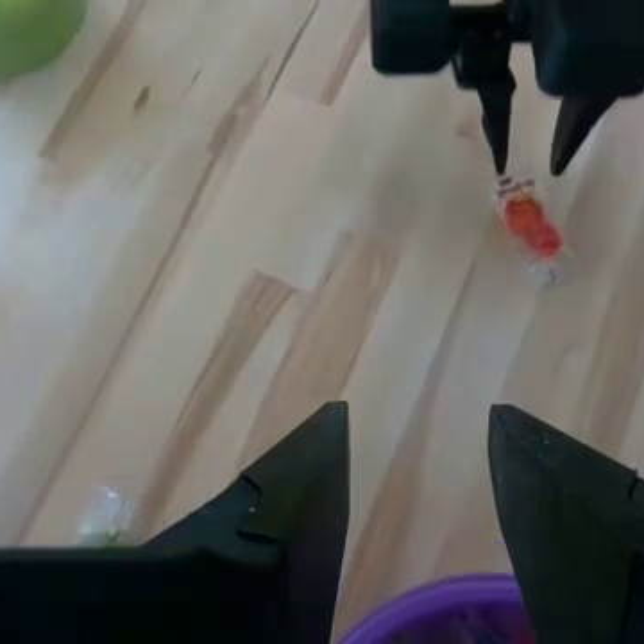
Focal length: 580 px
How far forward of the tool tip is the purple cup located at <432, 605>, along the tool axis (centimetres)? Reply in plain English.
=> Projected onto the approach axis, the distance from the fingertips to the purple cup located at <432, 605> comes to 6.3 centimetres.
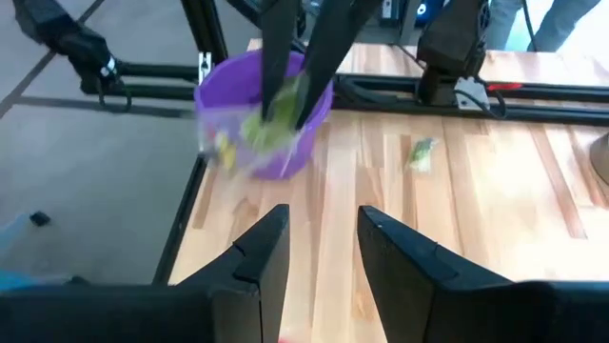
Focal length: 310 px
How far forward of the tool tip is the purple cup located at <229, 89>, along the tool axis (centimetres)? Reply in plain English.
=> Projected onto the approach axis, the distance from the fingertips to the purple cup located at <229, 89> comes to 34.7 centimetres.
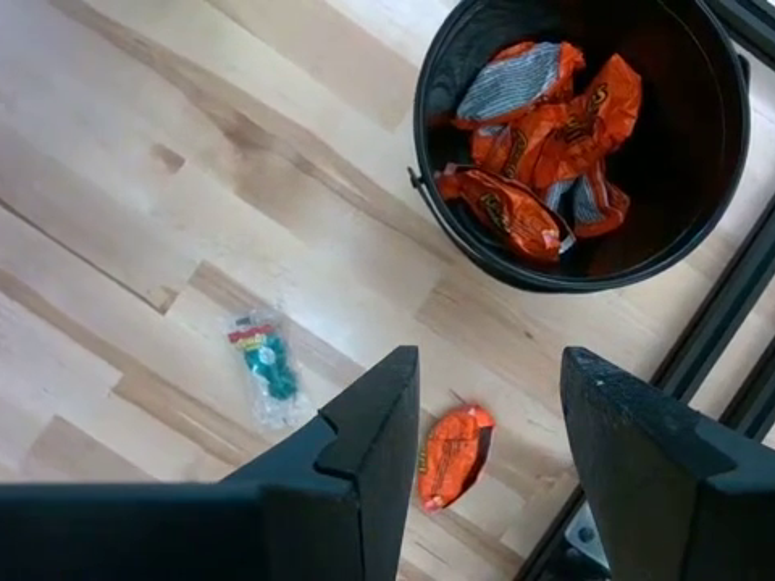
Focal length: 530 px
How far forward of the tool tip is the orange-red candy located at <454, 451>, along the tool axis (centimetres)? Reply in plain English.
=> Projected onto the approach axis, the distance from the fingertips to the orange-red candy located at <454, 451> comes to 17.2 centimetres.
